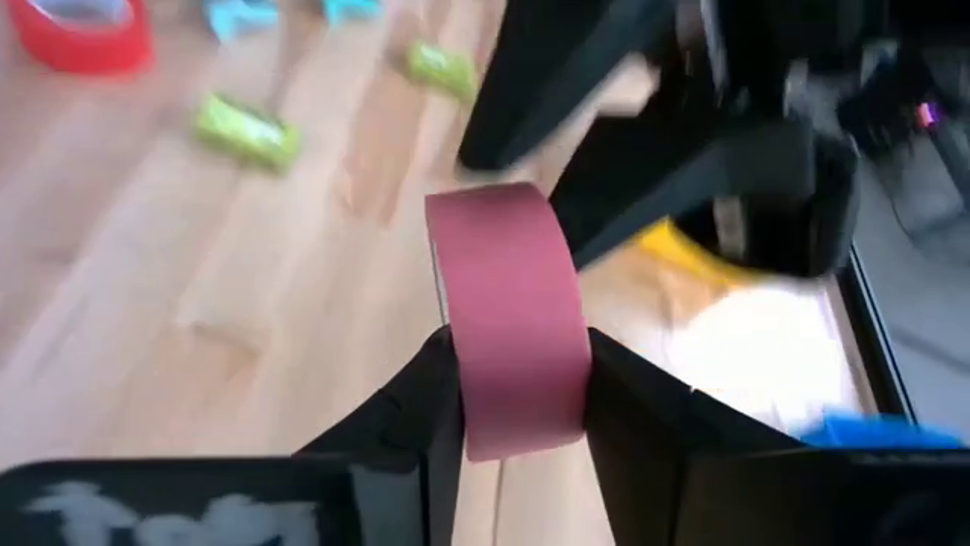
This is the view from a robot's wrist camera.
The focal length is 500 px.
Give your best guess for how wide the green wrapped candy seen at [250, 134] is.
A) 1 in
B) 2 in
A
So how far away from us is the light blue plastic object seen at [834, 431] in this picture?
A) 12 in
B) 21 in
A
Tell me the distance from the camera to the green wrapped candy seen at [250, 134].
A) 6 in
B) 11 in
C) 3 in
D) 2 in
B
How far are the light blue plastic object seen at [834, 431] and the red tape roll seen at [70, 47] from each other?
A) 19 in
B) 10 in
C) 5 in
A
